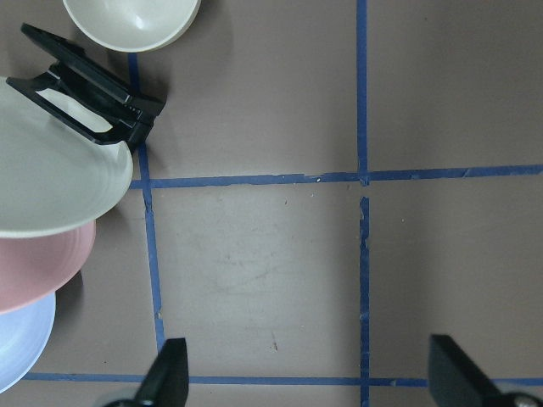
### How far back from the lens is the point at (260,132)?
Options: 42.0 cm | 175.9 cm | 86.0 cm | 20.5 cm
42.0 cm

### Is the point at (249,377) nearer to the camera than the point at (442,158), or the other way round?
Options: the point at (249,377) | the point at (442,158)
the point at (442,158)

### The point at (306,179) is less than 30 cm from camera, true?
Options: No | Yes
No

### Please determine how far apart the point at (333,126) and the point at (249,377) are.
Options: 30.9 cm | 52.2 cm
30.9 cm

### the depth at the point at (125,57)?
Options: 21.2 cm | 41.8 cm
41.8 cm

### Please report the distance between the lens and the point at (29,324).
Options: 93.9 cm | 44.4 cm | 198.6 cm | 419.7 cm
44.4 cm

